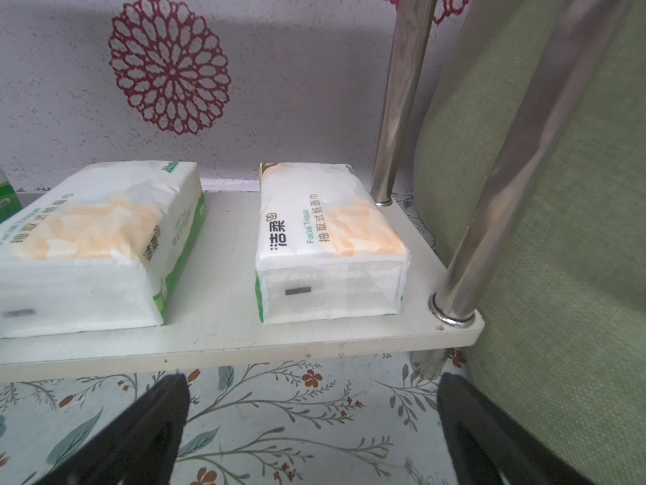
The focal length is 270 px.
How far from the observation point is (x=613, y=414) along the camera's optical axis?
5.27 inches

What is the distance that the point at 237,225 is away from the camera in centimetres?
26.3

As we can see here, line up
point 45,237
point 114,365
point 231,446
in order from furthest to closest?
point 231,446
point 114,365
point 45,237

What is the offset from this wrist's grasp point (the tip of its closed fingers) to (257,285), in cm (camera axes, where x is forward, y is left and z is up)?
(5.5, 3.4, 2.7)

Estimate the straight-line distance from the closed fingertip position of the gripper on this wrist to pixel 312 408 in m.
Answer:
0.125

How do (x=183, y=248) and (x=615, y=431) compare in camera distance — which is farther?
(x=183, y=248)

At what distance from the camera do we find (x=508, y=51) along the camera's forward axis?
0.202 metres

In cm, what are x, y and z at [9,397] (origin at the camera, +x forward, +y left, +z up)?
(18.7, 22.5, -10.4)

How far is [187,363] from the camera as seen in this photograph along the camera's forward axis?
16.0cm

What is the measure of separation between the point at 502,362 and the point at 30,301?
0.277 meters

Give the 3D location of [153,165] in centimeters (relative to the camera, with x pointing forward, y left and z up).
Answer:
(21.5, 13.9, 5.9)

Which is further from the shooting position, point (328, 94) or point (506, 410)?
point (328, 94)

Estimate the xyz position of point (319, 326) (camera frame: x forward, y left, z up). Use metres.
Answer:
(0.176, 0.003, -0.050)

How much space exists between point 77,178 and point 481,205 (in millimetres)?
270

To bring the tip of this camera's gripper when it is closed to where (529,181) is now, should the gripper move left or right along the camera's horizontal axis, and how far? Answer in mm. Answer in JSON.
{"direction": "right", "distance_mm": 102}

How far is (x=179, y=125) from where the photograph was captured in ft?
1.455

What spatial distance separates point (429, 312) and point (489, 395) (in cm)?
6.5

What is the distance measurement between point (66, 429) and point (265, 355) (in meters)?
0.146

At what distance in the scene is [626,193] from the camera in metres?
0.123

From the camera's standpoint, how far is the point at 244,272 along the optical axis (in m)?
0.212

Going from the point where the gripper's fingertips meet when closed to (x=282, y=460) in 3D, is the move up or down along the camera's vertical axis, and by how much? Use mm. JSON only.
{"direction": "down", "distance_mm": 82}

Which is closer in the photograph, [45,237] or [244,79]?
[45,237]

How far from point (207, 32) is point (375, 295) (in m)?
0.433

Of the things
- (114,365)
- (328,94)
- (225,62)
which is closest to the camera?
(114,365)

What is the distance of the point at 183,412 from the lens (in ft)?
0.306

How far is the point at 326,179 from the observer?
8.37 inches

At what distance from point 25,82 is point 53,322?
0.452 meters
